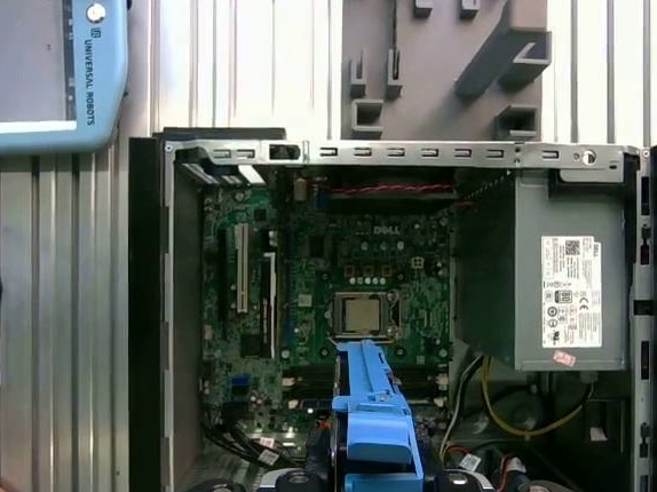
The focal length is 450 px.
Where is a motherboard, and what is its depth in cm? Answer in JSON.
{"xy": [302, 278], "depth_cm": 44.8}
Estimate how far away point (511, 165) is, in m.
0.299
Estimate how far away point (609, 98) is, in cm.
47.4
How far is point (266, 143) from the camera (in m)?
0.292
